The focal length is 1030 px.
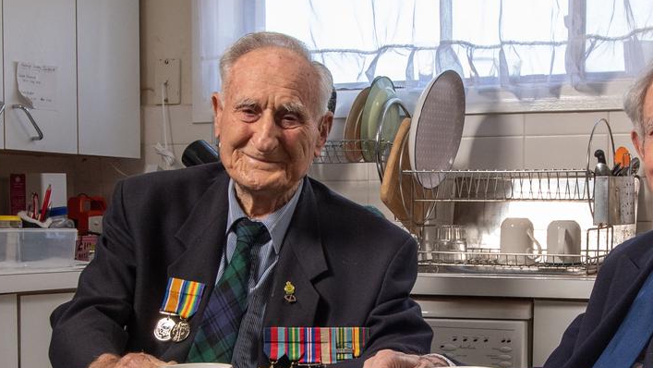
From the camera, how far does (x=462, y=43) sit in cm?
317

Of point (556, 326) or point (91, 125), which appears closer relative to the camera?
point (556, 326)

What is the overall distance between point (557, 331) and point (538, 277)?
14 cm

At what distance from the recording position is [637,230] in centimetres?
296

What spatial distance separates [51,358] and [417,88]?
1857mm

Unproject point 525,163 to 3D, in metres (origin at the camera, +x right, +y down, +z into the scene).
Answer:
(0.60, -0.06, 3.10)

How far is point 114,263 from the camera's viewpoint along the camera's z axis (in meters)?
1.79

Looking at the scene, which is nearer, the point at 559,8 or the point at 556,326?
the point at 556,326

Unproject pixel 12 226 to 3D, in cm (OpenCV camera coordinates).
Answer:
(-92, 13, 303)

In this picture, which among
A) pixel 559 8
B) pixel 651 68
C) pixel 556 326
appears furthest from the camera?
pixel 559 8

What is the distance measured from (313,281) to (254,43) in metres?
0.43

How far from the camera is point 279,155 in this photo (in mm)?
1769

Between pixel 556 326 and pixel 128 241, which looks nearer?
pixel 128 241

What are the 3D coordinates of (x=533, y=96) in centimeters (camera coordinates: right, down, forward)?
(63, -26, 310)

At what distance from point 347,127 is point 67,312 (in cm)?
151

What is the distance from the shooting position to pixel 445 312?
8.34 ft

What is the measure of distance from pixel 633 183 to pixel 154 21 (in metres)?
1.86

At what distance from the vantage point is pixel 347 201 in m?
1.90

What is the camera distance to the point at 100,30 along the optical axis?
138 inches

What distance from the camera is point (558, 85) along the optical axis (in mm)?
3080

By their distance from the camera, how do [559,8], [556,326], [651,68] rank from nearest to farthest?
[651,68], [556,326], [559,8]

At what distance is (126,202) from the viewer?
1.82 meters

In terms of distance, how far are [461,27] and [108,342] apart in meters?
1.91
